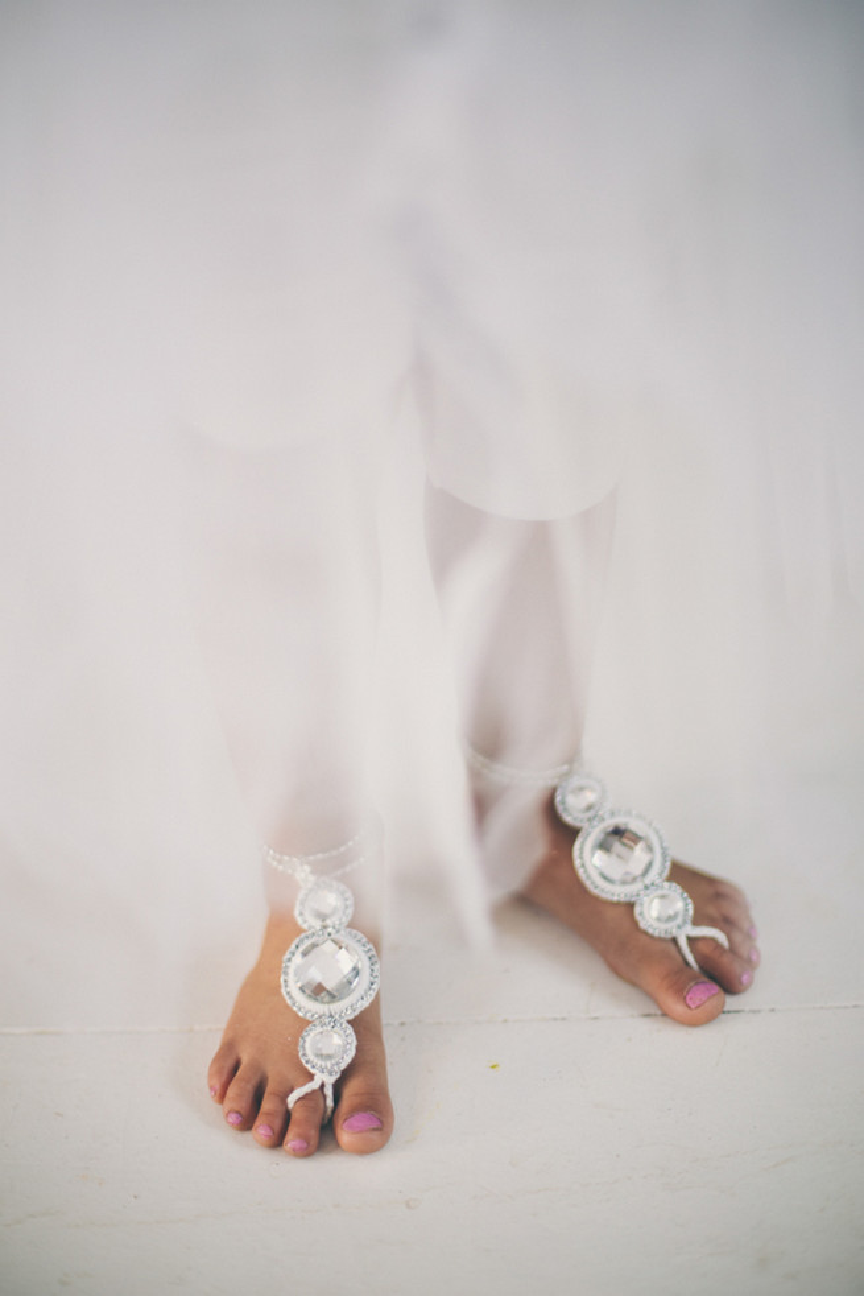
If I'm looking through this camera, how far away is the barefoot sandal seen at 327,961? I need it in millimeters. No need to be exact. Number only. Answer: 505
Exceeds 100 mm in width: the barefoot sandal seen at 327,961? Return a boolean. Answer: false
